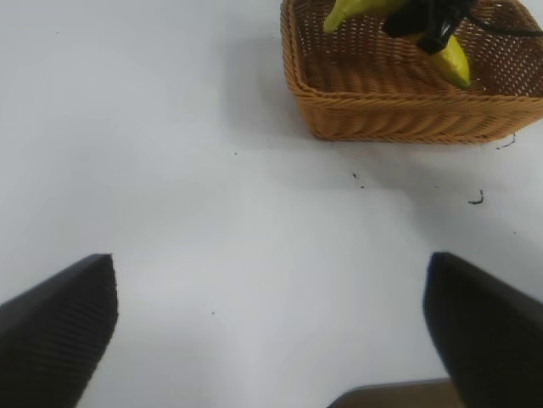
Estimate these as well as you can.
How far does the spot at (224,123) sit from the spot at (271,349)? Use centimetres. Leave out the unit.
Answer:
22.9
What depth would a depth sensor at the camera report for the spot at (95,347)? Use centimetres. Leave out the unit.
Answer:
11.2
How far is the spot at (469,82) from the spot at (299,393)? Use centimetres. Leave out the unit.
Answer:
33.2
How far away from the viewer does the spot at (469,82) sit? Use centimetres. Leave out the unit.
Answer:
43.7
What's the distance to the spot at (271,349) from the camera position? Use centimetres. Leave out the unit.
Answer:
31.1
